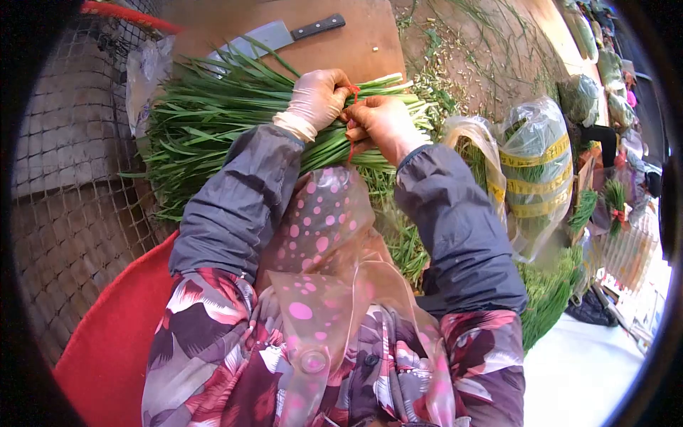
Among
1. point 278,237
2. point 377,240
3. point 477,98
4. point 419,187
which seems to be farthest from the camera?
point 477,98

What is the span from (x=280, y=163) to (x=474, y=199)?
211mm

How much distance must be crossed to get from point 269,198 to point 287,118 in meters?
0.094

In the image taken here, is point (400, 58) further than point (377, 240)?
No

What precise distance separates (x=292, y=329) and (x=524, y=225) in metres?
1.018

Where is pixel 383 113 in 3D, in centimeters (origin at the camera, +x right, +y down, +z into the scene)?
(4.5, -11.4, 23.1)

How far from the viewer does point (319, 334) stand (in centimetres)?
16.5

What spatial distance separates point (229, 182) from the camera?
204 millimetres

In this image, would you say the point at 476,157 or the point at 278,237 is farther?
the point at 476,157

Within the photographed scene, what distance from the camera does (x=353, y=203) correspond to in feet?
1.016

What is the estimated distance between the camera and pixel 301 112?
0.757ft

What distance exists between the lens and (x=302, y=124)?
9.09 inches

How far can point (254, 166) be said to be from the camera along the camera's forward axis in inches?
7.88

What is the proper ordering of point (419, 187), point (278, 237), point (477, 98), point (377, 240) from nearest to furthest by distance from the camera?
point (419, 187) < point (278, 237) < point (377, 240) < point (477, 98)

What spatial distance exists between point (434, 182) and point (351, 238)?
0.175 meters

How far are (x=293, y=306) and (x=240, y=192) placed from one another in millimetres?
127

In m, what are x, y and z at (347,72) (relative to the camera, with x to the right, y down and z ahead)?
(0.005, -0.249, 0.332)

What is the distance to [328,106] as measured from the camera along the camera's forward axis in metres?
0.240

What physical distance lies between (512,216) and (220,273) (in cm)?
108.6

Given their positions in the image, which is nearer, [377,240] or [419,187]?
[419,187]

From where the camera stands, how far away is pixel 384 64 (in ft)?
1.104

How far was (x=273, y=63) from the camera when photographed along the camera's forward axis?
0.301m

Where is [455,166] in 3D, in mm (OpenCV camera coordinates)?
(123, -51, 217)
